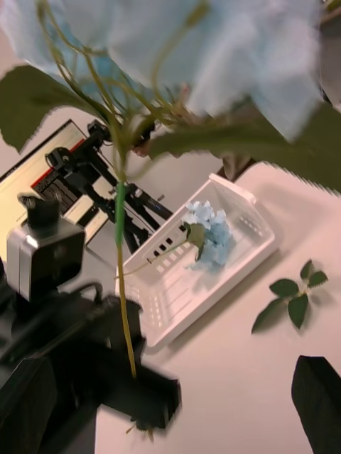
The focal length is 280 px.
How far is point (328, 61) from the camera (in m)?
2.038
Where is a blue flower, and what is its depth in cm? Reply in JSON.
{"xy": [218, 243], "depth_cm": 60.3}
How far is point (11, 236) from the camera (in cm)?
16.9
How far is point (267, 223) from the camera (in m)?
0.501
